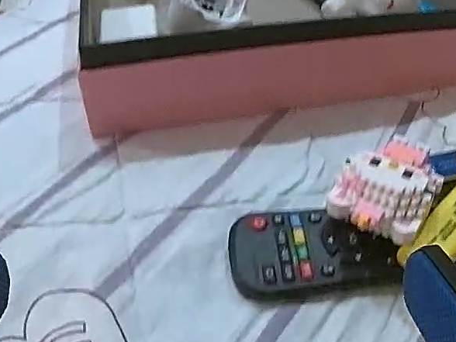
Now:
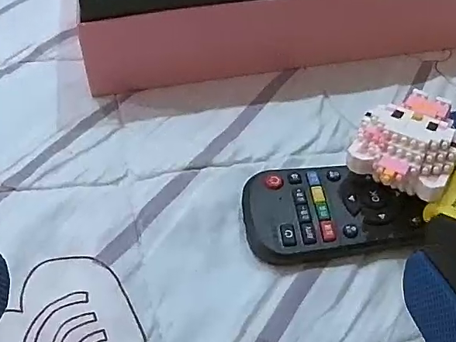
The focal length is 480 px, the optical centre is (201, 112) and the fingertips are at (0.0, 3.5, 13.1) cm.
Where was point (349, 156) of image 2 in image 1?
[328, 201]
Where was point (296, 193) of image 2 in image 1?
[278, 235]
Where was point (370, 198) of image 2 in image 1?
[348, 240]
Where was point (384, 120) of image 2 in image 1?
[361, 168]
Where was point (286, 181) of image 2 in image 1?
[270, 223]
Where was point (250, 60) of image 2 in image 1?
[243, 103]
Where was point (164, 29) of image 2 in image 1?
[160, 75]
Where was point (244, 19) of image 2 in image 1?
[236, 65]
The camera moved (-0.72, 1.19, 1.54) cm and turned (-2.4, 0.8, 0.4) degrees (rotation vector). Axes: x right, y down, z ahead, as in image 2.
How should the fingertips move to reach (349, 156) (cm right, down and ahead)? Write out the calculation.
In image 1: (328, 201)
Lens distortion: small
Corrected for the turn = (328, 201) rotated by (2.4, -0.8, -0.4) degrees = (321, 179)
Disparity in x = 321 - 349 = -28 px
Pixels from centre = 321 - 201 = 120 px
Depth = (focal length * move right - pixels from centre * move ahead) / disparity = (480 * (-0.72) - 120 * 1.54) / (-28) = (-345.6 - 184.8) / (-28) = -530.4 / (-28) = 18.9 cm
Right of the camera ~ 6.1 cm
Down from the camera ~ 1.8 cm
From the fingertips = (right, down, depth) - fingertips = (6.1, 1.8, 18.9) - (0.0, 3.5, 13.1) = (6.1, -1.7, 5.8) cm
Would closing now pinch that exact spot? no
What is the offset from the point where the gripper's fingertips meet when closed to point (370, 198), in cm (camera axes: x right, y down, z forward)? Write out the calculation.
In image 1: (348, 240)
Lens distortion: large, but it mostly cancels out here
Corrected for the turn = (348, 240) rotated by (2.4, -0.8, -0.4) degrees = (340, 217)
Disparity in x = 340 - 370 = -30 px
Pixels from centre = 340 - 201 = 139 px
Depth = (focal length * move right - pixels from centre * move ahead) / disparity = (480 * (-0.72) - 139 * 1.54) / (-30) = (-345.6 - 214.06) / (-30) = -559.66 / (-30) = 18.7 cm
Right of the camera ~ 7.0 cm
Down from the camera ~ 3.6 cm
From the fingertips = (right, down, depth) - fingertips = (7.0, 3.6, 18.7) - (0.0, 3.5, 13.1) = (7.0, 0.1, 5.6) cm
Would closing now pinch that exact spot? no
